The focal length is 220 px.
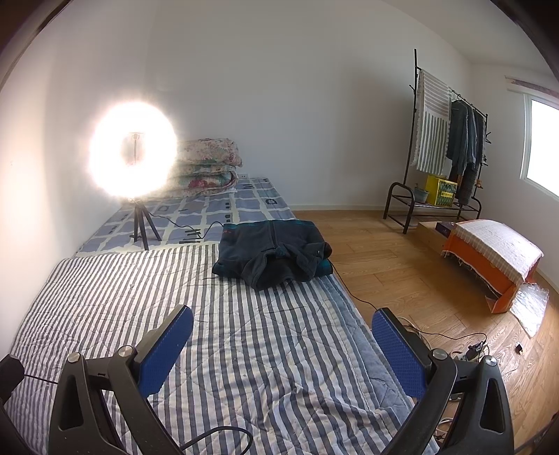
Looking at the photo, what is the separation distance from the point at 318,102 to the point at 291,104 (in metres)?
0.237

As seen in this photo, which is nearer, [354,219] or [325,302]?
[325,302]

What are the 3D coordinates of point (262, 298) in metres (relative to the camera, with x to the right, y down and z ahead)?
(-0.040, 0.128, 0.485)

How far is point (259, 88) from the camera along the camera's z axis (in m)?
1.417

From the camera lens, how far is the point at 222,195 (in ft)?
3.963

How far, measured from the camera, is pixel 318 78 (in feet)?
4.694

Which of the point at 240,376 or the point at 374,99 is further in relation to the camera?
the point at 374,99

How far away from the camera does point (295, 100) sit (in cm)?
151.4

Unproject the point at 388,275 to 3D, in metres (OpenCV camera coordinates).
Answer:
(0.616, 0.186, 1.102)

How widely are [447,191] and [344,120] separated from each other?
3.940 ft

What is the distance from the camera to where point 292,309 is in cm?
45.5

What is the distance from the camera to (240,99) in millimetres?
1440

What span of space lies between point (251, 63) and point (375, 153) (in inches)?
56.18

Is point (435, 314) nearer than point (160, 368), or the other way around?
point (160, 368)

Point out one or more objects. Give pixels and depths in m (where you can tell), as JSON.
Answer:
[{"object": "tripod", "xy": [135, 151], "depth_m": 0.645}, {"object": "clothes rack", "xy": [414, 111]}, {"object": "orange box", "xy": [493, 259]}, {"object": "dark navy jacket", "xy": [274, 252], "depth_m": 0.530}, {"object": "striped quilt", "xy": [231, 336], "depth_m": 0.389}]

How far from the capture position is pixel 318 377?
312mm

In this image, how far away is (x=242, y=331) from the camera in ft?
1.313

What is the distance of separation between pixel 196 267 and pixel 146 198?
2.786 feet
